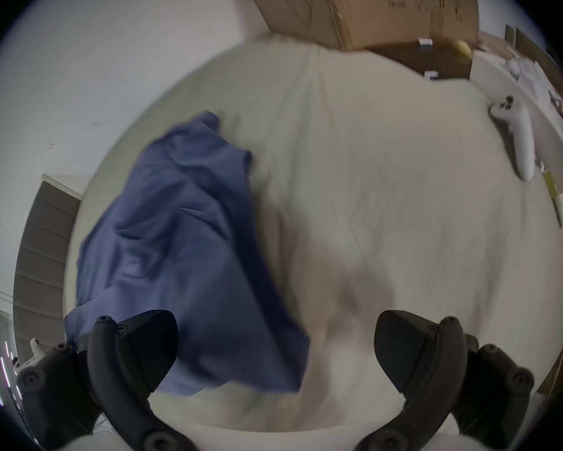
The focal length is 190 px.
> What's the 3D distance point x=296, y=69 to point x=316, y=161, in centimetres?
around 21.7 cm
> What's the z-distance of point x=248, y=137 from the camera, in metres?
around 0.198 m
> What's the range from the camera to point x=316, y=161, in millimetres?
around 155 mm
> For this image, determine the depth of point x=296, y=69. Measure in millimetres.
around 236 mm
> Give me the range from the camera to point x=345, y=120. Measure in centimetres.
around 16.3 cm
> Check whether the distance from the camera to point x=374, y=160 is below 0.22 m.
yes
